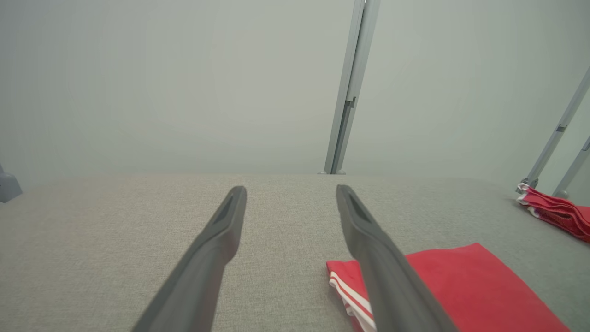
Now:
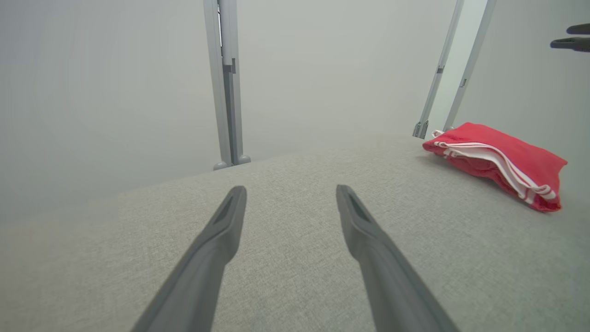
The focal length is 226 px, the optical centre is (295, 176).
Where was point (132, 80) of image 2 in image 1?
[286, 103]
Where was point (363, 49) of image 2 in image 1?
[471, 99]
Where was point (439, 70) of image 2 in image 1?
[559, 128]
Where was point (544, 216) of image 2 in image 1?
out of view
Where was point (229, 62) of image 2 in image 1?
[350, 98]
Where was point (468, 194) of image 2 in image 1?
[534, 238]
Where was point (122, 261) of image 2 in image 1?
[291, 204]
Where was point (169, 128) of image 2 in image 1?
[298, 139]
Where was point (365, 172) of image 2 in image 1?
[446, 200]
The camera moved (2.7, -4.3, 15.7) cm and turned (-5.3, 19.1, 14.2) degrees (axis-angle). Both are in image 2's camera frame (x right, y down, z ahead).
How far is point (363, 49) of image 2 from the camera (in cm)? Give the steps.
Same point in image 1: (471, 99)
Lens distortion: too large to triangulate
Depth ~ 73.3 cm
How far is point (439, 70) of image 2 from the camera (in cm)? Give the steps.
Same point in image 1: (559, 128)
Lens distortion: too large to triangulate
Depth ~ 99.0 cm
